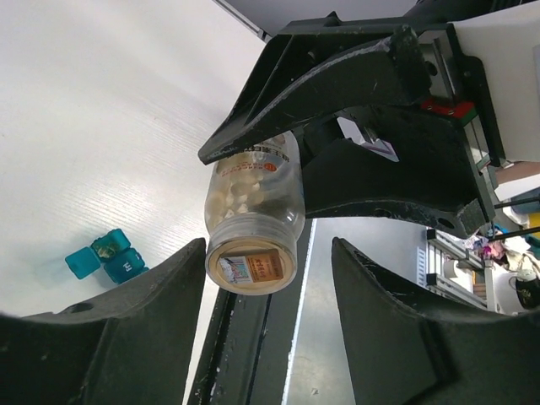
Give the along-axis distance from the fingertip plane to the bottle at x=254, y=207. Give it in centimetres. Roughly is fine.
1 centimetre

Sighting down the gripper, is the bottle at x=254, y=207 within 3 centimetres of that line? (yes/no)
yes

